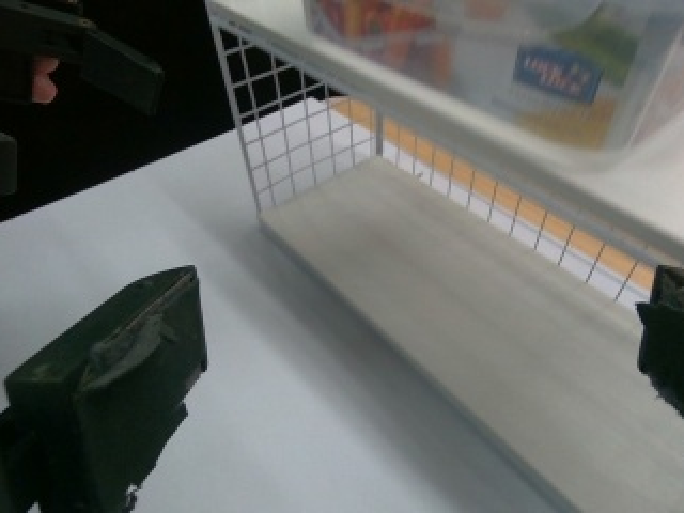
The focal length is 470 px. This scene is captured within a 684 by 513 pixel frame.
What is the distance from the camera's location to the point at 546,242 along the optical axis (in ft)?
1.337

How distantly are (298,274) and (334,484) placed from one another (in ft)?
0.587

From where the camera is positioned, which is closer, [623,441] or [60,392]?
[60,392]

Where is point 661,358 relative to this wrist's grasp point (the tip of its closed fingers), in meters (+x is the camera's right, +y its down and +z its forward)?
(0.039, 0.012, -0.033)

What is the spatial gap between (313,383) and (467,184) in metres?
0.270

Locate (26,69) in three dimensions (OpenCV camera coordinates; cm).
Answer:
(-14.6, -8.7, 22.8)

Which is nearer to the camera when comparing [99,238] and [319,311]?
[319,311]

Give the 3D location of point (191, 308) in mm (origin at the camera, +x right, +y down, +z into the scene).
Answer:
(-27, 9, 85)

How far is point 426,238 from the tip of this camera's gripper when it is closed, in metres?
0.306

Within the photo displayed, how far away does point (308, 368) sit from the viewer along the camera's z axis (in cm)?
34.5

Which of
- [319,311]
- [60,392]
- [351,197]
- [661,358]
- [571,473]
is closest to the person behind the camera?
[60,392]

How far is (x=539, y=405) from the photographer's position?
29.3cm

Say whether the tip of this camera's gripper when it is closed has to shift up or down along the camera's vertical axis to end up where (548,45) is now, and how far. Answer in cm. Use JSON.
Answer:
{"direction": "up", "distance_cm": 7.4}

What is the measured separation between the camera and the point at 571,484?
25.8 cm

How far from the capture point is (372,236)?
41.9cm

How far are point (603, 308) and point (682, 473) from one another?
0.123 m

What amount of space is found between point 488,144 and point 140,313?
0.488 ft

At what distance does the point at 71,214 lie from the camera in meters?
0.488

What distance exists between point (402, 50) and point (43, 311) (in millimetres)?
362

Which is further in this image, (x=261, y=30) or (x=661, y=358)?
(x=261, y=30)

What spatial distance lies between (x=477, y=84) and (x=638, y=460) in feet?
0.801

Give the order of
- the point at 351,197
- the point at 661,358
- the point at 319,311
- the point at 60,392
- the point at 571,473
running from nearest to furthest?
1. the point at 60,392
2. the point at 661,358
3. the point at 571,473
4. the point at 319,311
5. the point at 351,197

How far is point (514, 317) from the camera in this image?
0.344m

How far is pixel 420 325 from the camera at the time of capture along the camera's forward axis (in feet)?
1.136

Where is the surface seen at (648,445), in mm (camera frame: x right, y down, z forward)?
(189, 117, 269)

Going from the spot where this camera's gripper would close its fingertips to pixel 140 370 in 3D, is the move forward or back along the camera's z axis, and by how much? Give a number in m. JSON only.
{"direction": "back", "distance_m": 0.040}

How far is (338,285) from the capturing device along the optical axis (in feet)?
1.247
